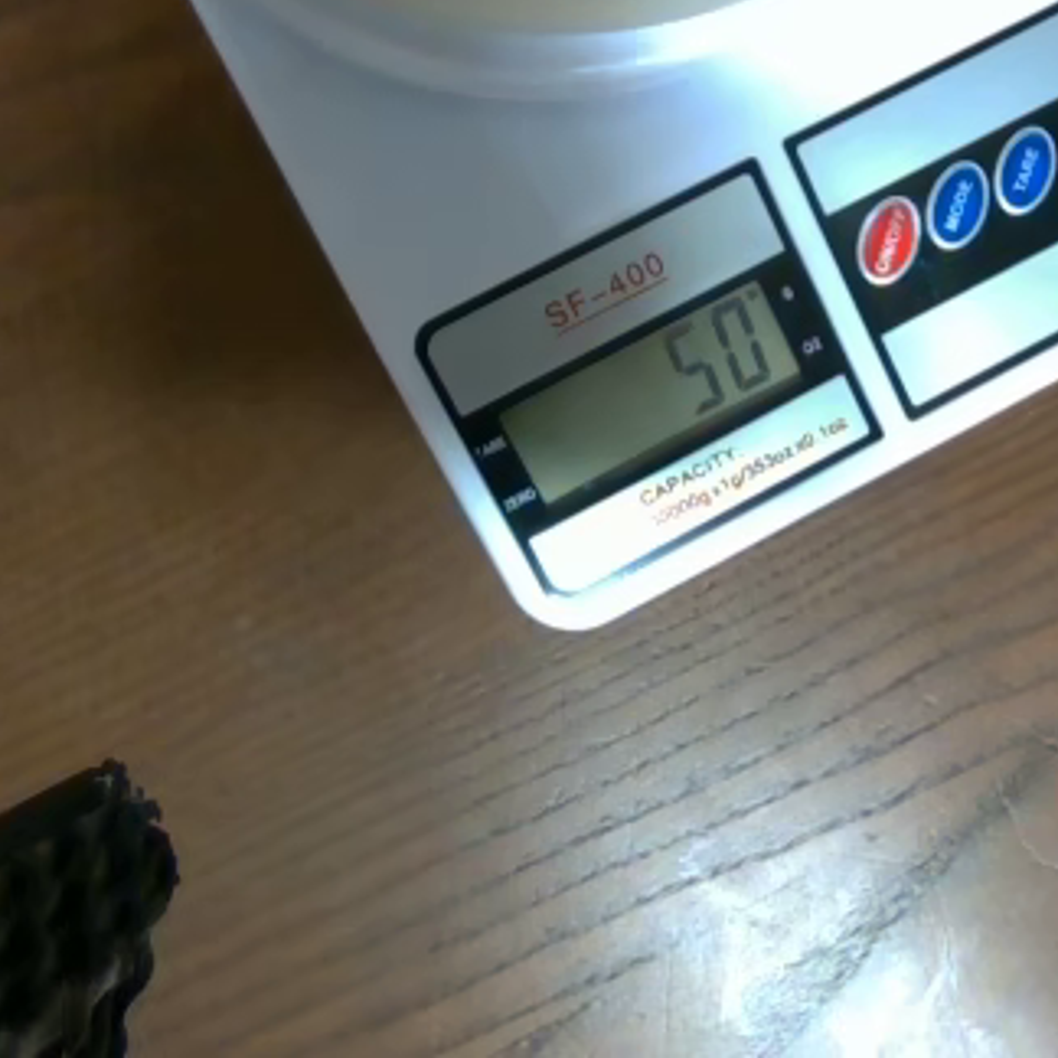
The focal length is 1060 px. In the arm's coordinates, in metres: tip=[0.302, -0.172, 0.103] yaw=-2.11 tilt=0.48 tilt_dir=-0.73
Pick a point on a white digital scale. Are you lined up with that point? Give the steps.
White digital scale: at (736, 240)
Spot straight below the gripper: (581, 655)
Error right in the picture ≈ 0.026 m
Error up in the picture ≈ 0.076 m
Picture right, in the arm's axes = (cos(yaw), sin(yaw)) = (cos(-2.11), sin(-2.11)) = (-0.513, -0.858)
Picture up, in the arm's axes = (-sin(yaw), cos(yaw)) = (0.858, -0.513)
Move = error right · picture right + error up · picture up = 0.026 · (-0.513, -0.858) + 0.076 · (0.858, -0.513) = (0.052, -0.061) m
Target = tip + move = (0.302, -0.172) + (0.052, -0.061) = (0.354, -0.233) m
Distance to move = √(0.052² + (-0.061)²) = 0.080 m
Lined up (within 0.02 m)? 0.080 ≥ 0.02, so no
